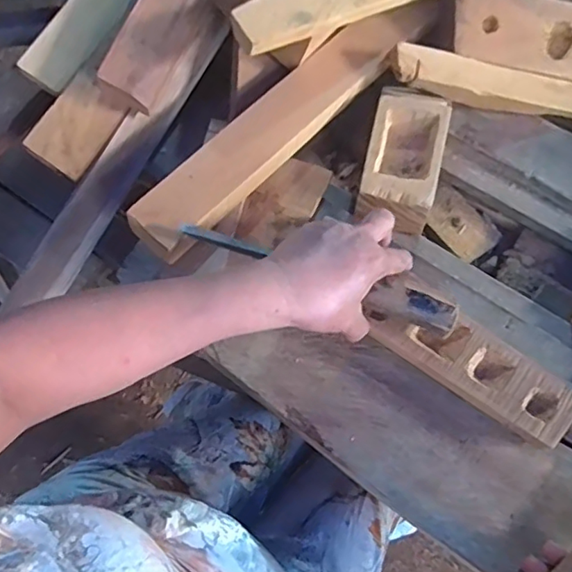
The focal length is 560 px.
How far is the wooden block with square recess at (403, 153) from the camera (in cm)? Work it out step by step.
Endpoints: (427, 96), (397, 232)
True size ≈ 12.7 cm
Apparent size = √((427 − 397)² + (232 − 96)²) = 139 px
Depth = focal length × true size / apparent size = 560 × 12.7 / 139 = 51.2 cm
